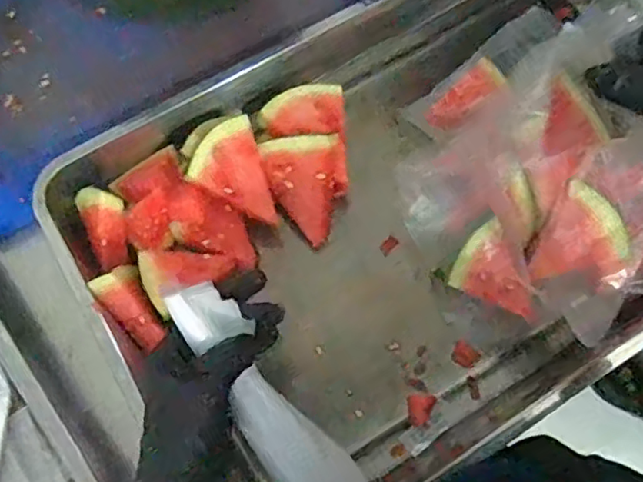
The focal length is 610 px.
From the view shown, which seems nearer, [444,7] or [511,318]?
[511,318]

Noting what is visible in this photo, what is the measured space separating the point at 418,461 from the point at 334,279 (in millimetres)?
163

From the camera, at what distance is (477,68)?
0.59 metres

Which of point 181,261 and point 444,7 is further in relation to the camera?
point 444,7

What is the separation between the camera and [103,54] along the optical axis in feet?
1.96

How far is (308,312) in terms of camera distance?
532 mm

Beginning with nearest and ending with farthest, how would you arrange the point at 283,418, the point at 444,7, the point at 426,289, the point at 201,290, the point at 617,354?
the point at 201,290 → the point at 283,418 → the point at 617,354 → the point at 426,289 → the point at 444,7

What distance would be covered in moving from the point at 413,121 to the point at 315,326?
0.21 metres

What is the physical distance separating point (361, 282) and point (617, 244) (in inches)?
8.38

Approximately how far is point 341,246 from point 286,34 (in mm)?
250

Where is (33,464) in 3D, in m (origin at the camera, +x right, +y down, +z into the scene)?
(-0.222, 0.172, 0.473)

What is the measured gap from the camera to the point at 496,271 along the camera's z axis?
0.51 metres

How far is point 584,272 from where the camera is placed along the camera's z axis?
1.660ft

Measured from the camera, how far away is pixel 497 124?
536 millimetres

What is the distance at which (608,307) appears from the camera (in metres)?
0.49

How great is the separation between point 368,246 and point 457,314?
0.10 m

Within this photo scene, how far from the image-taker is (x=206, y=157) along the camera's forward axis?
51.0cm

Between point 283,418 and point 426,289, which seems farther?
point 426,289

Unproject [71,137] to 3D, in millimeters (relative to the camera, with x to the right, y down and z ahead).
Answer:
(-239, -99, 576)

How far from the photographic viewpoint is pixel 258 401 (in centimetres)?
41.4

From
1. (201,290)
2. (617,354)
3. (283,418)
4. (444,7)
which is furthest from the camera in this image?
(444,7)

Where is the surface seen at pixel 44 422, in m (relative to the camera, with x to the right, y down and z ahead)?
(-0.204, 0.133, 0.451)

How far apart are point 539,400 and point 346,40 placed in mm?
401
